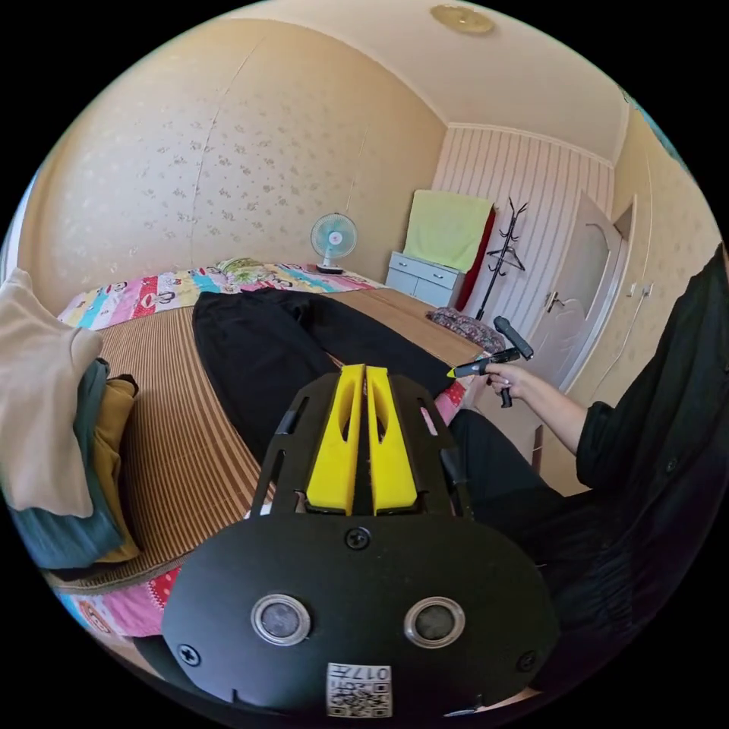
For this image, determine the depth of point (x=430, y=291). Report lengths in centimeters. Somewhere near 227.0 centimeters.
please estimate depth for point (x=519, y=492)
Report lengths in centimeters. It's roughly 30.7 centimeters from the lens.
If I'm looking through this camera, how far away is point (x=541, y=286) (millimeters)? It's roughly 1874 millimeters from the lens.
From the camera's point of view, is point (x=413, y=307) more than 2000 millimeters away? No
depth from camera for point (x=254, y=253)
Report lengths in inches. 55.1 inches.
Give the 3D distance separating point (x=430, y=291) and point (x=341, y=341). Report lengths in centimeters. Somewhere around 196.3 centimeters.
